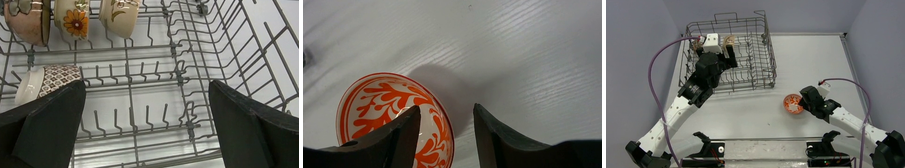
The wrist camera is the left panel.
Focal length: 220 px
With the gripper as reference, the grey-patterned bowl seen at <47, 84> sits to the left.
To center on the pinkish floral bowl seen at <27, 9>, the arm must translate left.
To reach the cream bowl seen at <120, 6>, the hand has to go left.
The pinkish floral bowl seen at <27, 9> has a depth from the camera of 0.370 metres.
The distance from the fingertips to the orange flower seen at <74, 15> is 0.305 metres.
